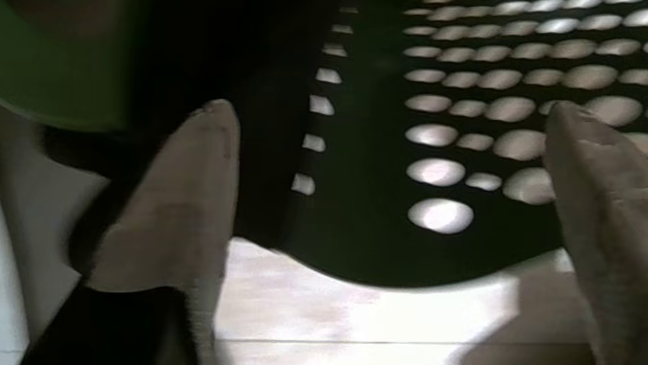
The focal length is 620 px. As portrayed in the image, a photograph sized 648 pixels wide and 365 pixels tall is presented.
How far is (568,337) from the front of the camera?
2.148ft

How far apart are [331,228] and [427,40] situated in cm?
19.6

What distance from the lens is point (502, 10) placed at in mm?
399

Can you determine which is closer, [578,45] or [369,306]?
[578,45]

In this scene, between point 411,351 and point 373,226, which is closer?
point 373,226

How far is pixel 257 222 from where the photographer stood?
0.764ft

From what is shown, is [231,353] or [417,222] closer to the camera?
[417,222]

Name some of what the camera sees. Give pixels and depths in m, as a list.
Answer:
- green laundry basket (591, 39): 0.323 m

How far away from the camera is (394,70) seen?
38.3 centimetres

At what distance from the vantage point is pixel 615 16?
32.8 centimetres

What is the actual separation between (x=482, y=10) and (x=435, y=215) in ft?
0.647

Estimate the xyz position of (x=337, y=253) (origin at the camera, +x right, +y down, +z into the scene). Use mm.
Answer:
(5, 27, 249)

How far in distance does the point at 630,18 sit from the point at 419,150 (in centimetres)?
13.1

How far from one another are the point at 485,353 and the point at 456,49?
0.402 m

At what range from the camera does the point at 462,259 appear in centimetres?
24.8

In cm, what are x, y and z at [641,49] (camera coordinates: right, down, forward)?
(15.3, -6.4, 29.6)

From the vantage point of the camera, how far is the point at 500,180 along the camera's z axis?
10.82 inches

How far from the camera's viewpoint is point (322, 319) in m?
0.673
